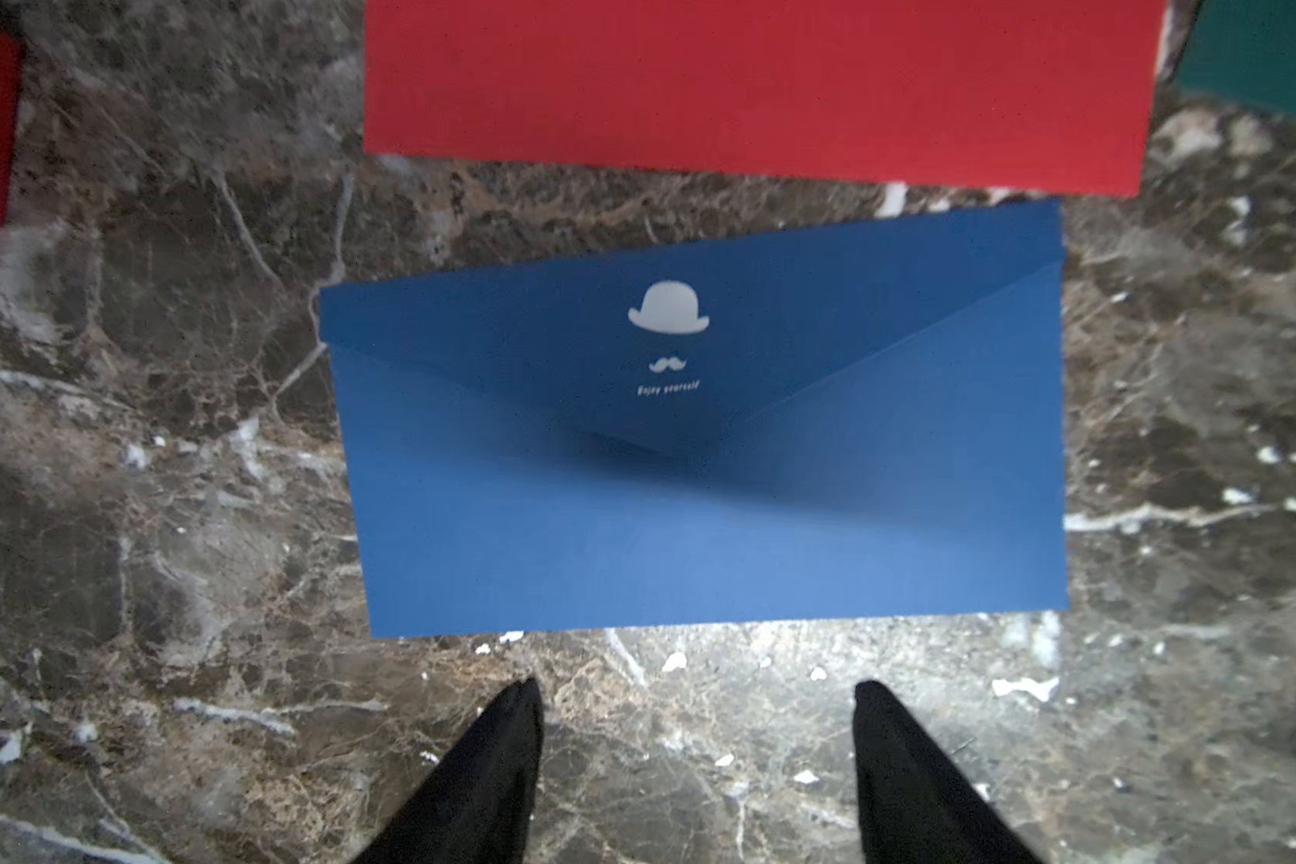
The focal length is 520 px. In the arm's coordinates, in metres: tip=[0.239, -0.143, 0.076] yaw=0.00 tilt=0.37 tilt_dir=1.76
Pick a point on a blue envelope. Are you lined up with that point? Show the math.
Blue envelope: pixel (702, 507)
Going straight down, the gripper lands at: (698, 561)
Offset right in the picture ≈ 0.001 m
Offset up in the picture ≈ 0.017 m
Picture right, in the arm's axes = (cos(yaw), sin(yaw)) = (cos(0.00), sin(0.00)) = (1.000, 0.000)
Picture up, in the arm's axes = (-sin(yaw), cos(yaw)) = (0.000, 1.000)
Move = offset right × picture right + offset up × picture up = 0.001 × (1.000, 0.000) + 0.017 × (0.000, 1.000) = (0.001, 0.017) m
Target = tip + move = (0.239, -0.143) + (0.001, 0.017) = (0.240, -0.126) m
Length of the move = √(0.001² + 0.017²) = 0.017 m
Lined up (within 0.02 m)? 0.017 < 0.02, so yes
